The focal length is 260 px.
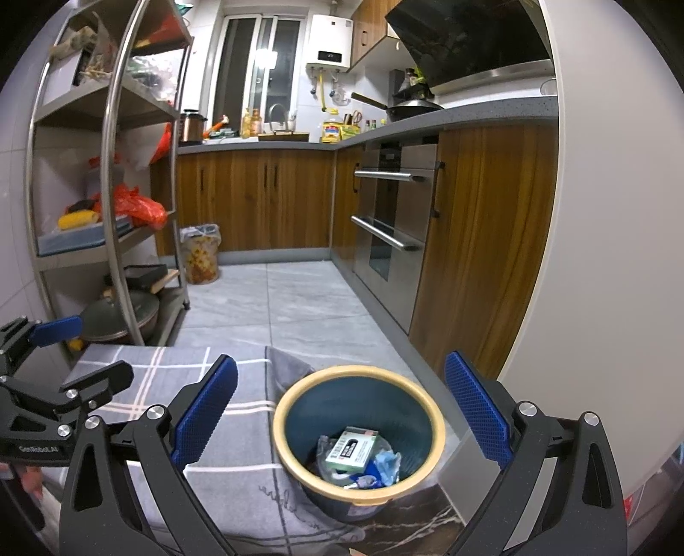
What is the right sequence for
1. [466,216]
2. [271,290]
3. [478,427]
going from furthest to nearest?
[271,290]
[466,216]
[478,427]

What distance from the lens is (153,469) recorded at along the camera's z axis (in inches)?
1.61

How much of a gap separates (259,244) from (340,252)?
53.3cm

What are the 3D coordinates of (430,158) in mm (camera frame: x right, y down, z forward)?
(241, -343, 641)

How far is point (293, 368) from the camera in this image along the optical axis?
0.582m

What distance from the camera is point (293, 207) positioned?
160.1cm

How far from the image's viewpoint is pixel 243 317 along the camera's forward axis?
108.1 cm

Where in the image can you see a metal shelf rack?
(110,192)

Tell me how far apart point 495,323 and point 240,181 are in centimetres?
151.4

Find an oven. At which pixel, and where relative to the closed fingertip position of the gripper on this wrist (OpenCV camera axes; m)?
(384, 214), offset (0.154, -0.289, 0.824)

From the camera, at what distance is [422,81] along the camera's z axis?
1.257 meters

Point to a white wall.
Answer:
[597,256]

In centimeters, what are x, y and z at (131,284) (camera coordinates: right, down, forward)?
(-78.7, 0.6, 74.4)

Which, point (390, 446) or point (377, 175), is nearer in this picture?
point (390, 446)

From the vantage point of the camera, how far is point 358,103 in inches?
69.52

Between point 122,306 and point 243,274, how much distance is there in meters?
1.031

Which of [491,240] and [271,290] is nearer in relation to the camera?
[491,240]

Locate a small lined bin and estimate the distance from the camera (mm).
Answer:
[201,256], 1275 mm

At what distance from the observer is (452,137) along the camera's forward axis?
21.29 inches

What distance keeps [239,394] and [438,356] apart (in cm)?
51.7

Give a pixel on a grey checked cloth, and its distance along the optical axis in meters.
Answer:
[171,368], 0.442 meters

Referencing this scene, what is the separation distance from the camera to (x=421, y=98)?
1383mm
